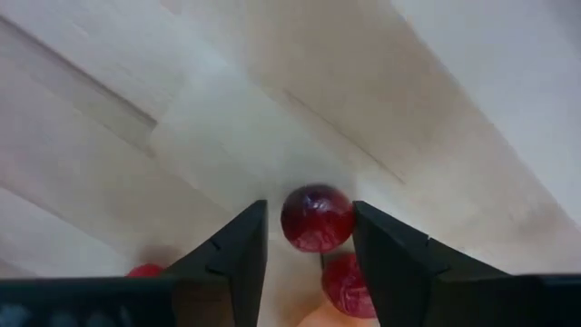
- Where along the depth axis is the dark red berry at 316,218, counting from the camera, in cm? Tell me briefly.
- The distance between the lens and the dark red berry at 316,218 is 9.6 cm.
- Is the spot at pixel 476,99 more than 5 cm from where the picture was taken? Answer yes or no.
- Yes.
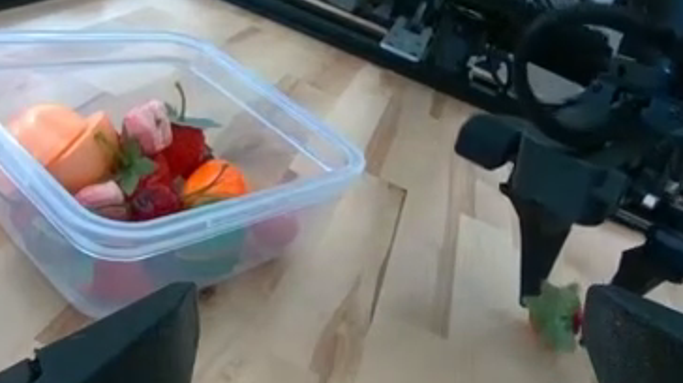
- Where along the depth axis is the spot at pixel 438,338, counting from the camera, in cm? Tell me briefly.
- The distance between the lens and the spot at pixel 438,338 is 34.0 cm.
- Is the spot at pixel 348,271 more than 77 cm from where the picture was taken? Answer yes or no.
- No.
